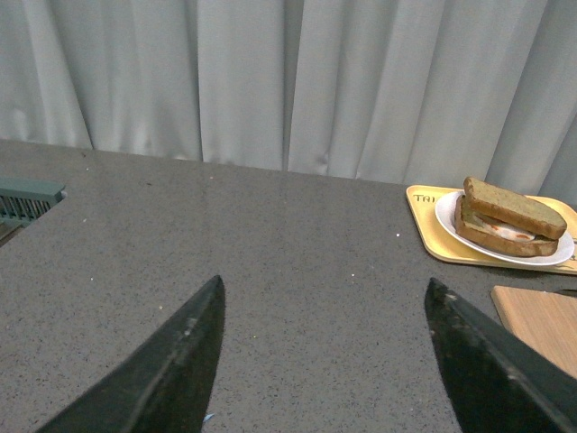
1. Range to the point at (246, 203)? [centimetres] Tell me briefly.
Approximately 64 cm.
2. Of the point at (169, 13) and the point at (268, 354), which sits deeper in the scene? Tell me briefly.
The point at (169, 13), by depth.
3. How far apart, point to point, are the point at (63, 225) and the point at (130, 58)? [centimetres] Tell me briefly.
Best guess: 35 cm.
